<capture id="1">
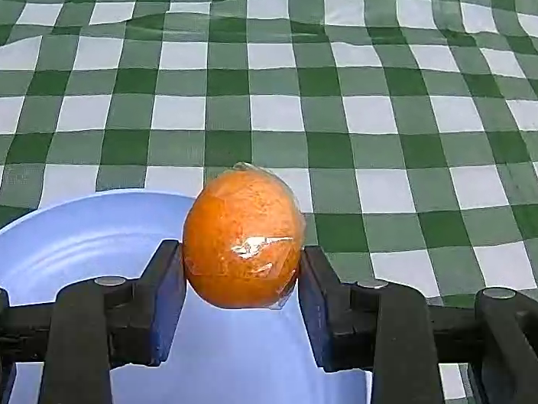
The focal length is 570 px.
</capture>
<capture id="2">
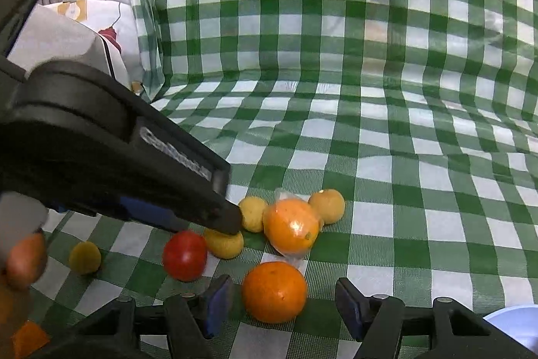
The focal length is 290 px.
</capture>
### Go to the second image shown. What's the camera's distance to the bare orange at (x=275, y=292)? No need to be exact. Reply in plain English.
The scene depth at the bare orange at (x=275, y=292) is 155 mm.

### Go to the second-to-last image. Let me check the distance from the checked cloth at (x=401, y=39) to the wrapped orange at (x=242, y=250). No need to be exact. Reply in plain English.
Measured point to point, the checked cloth at (x=401, y=39) and the wrapped orange at (x=242, y=250) are 328 mm apart.

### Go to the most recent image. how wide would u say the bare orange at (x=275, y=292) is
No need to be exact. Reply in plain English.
From the image, the width of the bare orange at (x=275, y=292) is estimated at 38 mm.

